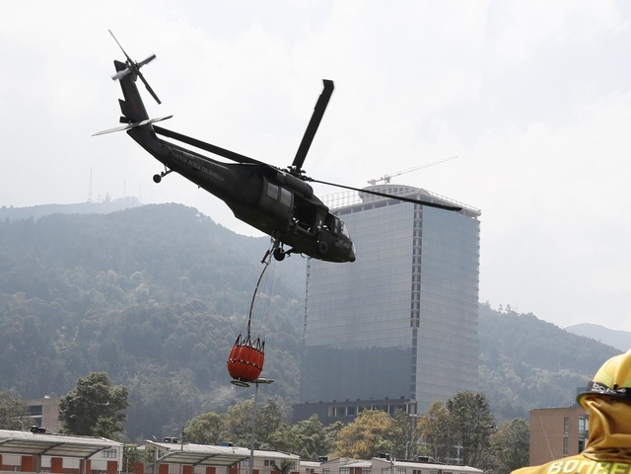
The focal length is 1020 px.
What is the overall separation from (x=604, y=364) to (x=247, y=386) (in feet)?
96.8

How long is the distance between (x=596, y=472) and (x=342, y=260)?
31.6 m

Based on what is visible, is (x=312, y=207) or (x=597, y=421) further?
(x=312, y=207)

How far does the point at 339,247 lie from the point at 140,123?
8921 mm

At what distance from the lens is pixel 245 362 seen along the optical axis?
32.3m

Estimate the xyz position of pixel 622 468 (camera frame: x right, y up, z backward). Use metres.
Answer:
(1.90, -1.43, -6.29)

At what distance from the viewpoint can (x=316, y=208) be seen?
1414 inches

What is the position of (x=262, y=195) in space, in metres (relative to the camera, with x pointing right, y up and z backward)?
(-1.75, 1.39, -33.90)

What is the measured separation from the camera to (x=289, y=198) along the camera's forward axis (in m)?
34.6

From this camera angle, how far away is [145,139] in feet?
109

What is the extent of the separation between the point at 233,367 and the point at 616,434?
26599 millimetres

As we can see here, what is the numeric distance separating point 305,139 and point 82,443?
4623 centimetres

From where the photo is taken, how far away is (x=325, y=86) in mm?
35561

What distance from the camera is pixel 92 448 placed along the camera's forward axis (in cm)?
7703

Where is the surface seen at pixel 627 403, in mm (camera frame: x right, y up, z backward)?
(1964, -1046, -6406)

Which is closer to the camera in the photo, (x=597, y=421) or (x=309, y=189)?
(x=597, y=421)

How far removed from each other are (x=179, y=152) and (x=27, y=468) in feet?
172

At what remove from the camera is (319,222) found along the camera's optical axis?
35.9m

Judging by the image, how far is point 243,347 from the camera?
3275cm

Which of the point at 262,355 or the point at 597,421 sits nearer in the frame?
the point at 597,421

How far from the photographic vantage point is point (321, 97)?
35.6m
